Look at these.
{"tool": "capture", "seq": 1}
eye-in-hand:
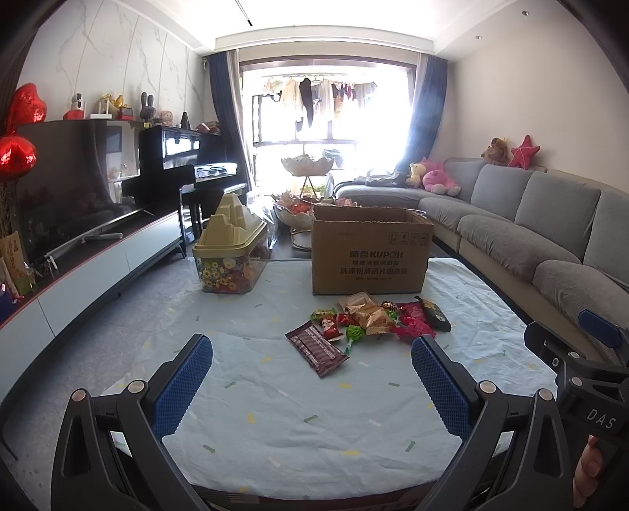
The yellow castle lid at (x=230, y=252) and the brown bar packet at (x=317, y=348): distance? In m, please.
Just about 0.24m.
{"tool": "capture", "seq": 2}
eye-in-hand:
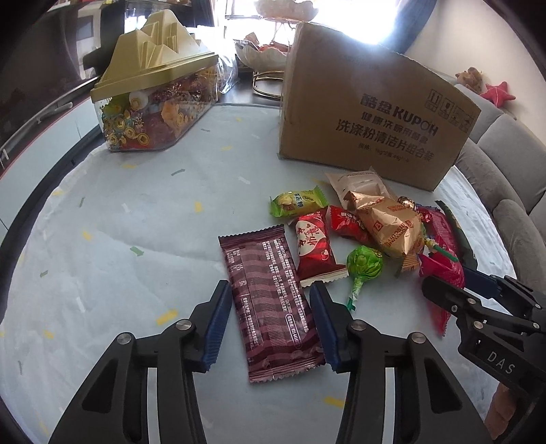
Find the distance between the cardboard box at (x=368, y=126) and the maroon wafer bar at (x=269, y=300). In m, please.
About 0.19m.
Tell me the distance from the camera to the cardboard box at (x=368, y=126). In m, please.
0.18m from the camera.
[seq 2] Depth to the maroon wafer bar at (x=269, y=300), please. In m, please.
Roughly 0.11m.
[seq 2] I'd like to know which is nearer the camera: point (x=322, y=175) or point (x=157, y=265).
The closer one is point (x=157, y=265).
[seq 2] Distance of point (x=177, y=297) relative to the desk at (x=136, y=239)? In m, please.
Around 0.06m.
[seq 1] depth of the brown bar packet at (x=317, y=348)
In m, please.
0.32m.
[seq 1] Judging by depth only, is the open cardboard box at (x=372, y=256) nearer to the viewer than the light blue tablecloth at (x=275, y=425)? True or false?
False.
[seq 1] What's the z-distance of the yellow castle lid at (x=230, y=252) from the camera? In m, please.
About 0.44m.
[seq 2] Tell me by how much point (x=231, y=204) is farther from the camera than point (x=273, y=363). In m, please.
Depth difference is 0.07m.
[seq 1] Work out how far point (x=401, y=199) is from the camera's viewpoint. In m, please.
Its depth is about 1.98m.
